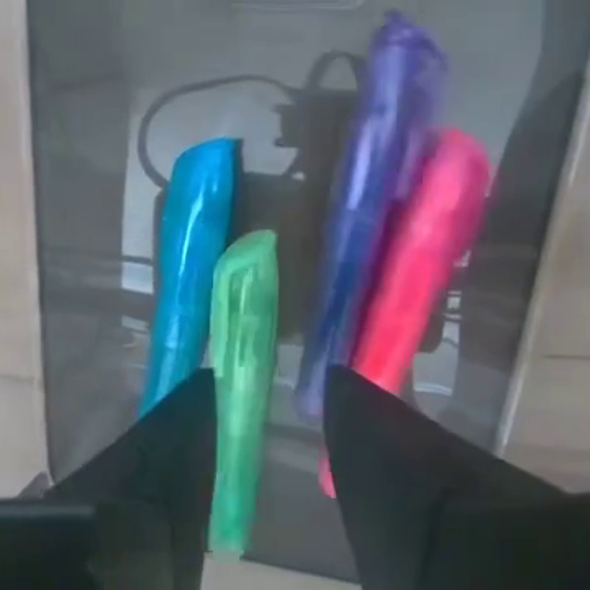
To slide the purple marker at (407,68) horizontally in the image until it touches the translucent green marker at (246,269), which way does the purple marker at (407,68) move, left or right?
[a] right
[b] left
Answer: b
Viewed from the camera, which direction does the purple marker at (407,68) move if it trades places with the translucent green marker at (246,269): right or left?
[a] right
[b] left
Answer: b
